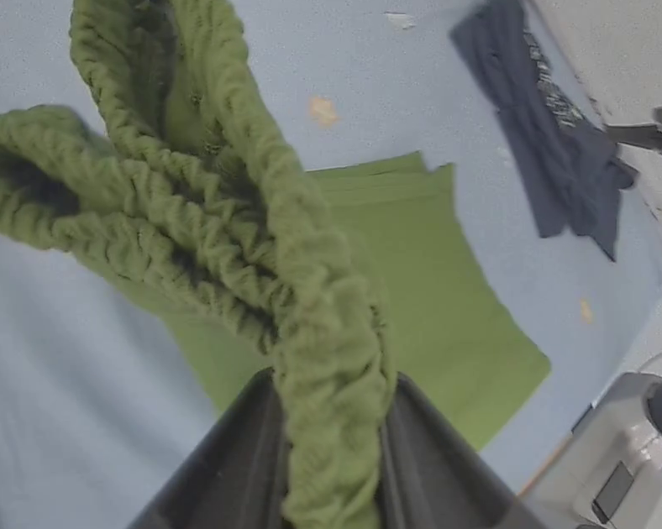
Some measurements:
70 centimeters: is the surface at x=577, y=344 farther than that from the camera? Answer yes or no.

no

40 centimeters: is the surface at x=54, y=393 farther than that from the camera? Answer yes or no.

no

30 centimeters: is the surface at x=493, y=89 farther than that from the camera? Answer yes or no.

yes

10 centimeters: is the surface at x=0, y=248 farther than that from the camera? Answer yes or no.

yes

